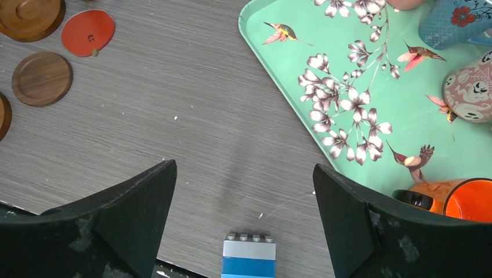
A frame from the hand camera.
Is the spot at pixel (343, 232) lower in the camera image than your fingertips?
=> Yes.
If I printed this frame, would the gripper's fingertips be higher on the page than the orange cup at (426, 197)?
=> Yes.
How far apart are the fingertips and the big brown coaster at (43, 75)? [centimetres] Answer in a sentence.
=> Right now, the big brown coaster at (43, 75) is 40.4 centimetres from the gripper tips.
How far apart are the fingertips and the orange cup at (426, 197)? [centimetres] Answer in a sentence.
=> Right now, the orange cup at (426, 197) is 23.3 centimetres from the gripper tips.
